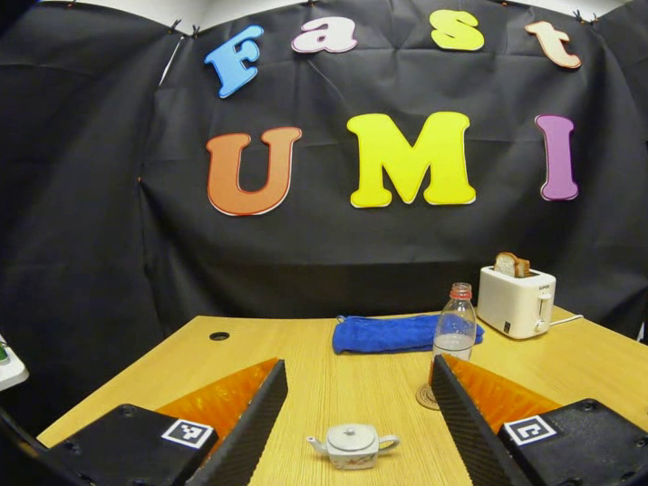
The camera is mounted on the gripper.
1. Estimate the camera's range to the spot at pixel 219,193. In cm, please.
Approximately 82cm.
2. Please give distance of the white toaster at 517,301 from the round coaster at 425,397. In cm, please.
Approximately 31cm.
3. What's the straight distance from the bench at 329,364 over to the teapot at 353,444? In cm, please.
Approximately 30cm.
4. So is the round coaster at 425,397 further from the camera than 20cm, would you say? Reply YES or NO.
YES.
5. Compare the depth of the white toaster at 517,301 and the teapot at 353,444. Which is farther?
The white toaster.
6. What is the true 3D distance from the spot at pixel 465,161 to the folded blue towel at 388,334? In cm, please.
Approximately 55cm.
